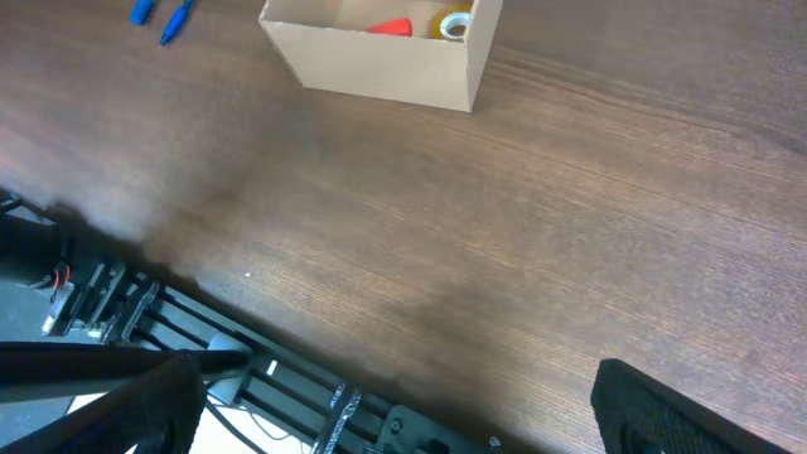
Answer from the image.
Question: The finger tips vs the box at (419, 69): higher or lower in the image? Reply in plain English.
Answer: In the image, the finger tips appear lower than the box at (419, 69).

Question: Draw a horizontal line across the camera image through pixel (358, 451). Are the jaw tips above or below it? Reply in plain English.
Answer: The jaw tips appear above pixel (358, 451) in the camera image.

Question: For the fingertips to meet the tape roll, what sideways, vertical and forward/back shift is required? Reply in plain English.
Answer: Approximately 4.3 cm to the right, 8.4 cm up and 39.8 cm forward.

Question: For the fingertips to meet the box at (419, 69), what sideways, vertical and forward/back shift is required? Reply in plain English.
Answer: Approximately 1.5 cm to the right, 4.7 cm up and 31.0 cm forward.

